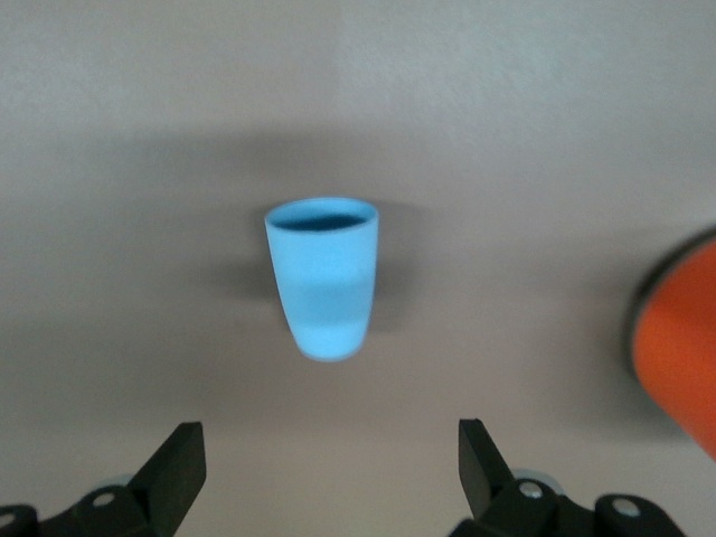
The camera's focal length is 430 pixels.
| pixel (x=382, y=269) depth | 346 millimeters. |
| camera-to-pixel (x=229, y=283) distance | 356 millimeters. |
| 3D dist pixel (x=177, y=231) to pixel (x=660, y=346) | 373 millimeters. |
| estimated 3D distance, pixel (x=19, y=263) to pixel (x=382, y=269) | 302 millimeters. |
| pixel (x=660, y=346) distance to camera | 309 millimeters. |
